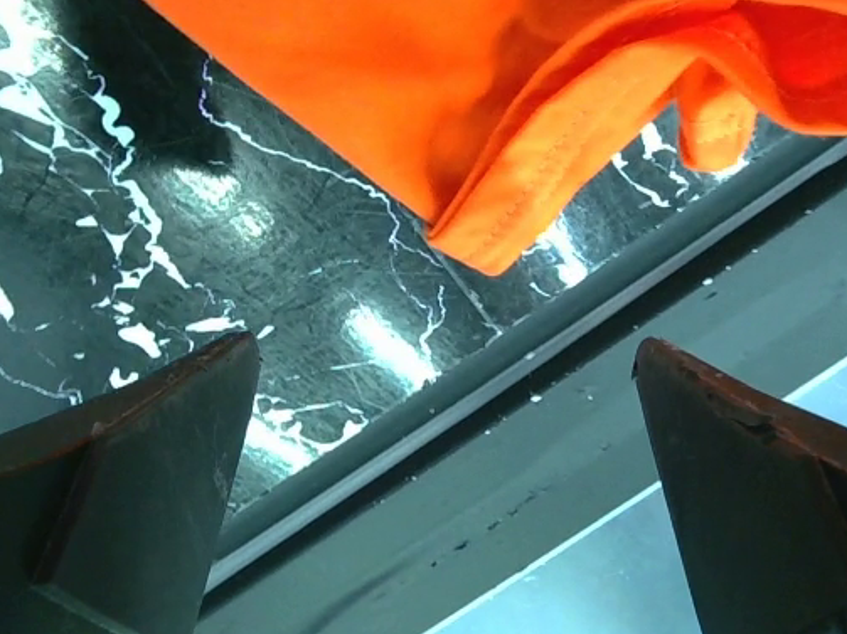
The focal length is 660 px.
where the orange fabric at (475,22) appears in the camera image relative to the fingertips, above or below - above
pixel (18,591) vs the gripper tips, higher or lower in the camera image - lower
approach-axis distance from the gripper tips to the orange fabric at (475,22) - 7 centimetres
